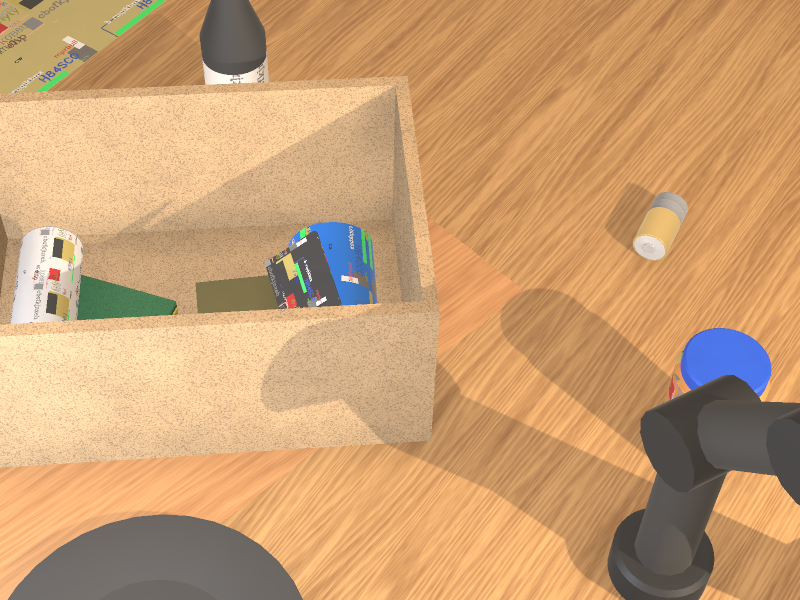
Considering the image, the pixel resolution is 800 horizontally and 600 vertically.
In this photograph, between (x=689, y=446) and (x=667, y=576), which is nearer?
(x=689, y=446)

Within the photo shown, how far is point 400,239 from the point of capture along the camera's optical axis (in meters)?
1.168

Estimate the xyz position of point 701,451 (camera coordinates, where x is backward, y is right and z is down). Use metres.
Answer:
(-0.848, 0.193, 0.097)

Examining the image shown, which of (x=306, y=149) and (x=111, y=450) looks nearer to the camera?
(x=111, y=450)

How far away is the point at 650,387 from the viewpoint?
1143 mm

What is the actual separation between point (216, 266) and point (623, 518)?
1.415 ft

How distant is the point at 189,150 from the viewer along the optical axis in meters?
1.165

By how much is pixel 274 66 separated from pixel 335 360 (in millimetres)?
495

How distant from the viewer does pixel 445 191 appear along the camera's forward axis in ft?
4.221

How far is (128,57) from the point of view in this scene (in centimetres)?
140.2

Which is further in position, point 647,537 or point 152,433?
point 152,433

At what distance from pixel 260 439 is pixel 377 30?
0.548 m

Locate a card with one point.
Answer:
[303,276]

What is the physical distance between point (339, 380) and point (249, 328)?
96 mm

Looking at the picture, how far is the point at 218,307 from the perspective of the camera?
1132 mm

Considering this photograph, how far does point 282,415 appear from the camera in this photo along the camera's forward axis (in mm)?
1056

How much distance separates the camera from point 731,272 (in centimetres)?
122.8

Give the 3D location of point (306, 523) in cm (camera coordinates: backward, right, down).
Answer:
(-105.1, -7.4, 17.7)
